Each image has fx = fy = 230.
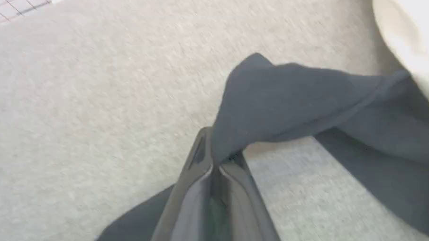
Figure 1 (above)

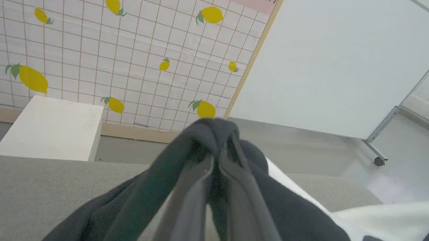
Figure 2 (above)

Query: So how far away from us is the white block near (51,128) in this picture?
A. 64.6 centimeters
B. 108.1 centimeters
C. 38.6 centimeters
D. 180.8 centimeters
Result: A.
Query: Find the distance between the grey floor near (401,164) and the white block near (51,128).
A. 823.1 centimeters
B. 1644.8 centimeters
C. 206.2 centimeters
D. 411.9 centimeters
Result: C.
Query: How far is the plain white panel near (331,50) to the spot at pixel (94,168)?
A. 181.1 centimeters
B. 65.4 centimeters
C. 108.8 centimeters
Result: C.
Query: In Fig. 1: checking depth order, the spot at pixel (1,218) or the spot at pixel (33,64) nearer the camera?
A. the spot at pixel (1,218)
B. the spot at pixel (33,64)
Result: A.
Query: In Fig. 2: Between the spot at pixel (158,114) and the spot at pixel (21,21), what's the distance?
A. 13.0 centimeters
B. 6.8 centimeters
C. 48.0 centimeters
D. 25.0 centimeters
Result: C.
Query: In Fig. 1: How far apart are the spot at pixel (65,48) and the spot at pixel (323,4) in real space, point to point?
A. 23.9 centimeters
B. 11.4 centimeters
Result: A.
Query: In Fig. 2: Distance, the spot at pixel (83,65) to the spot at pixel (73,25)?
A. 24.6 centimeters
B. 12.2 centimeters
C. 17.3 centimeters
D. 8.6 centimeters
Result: B.
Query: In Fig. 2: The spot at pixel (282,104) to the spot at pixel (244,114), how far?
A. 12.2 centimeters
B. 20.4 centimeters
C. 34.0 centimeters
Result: B.
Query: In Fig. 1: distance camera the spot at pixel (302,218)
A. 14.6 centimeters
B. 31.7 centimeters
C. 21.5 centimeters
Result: A.
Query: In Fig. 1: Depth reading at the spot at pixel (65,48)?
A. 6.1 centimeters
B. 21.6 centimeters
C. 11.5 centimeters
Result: B.
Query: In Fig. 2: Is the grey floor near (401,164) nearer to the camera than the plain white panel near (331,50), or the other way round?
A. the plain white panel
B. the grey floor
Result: A.
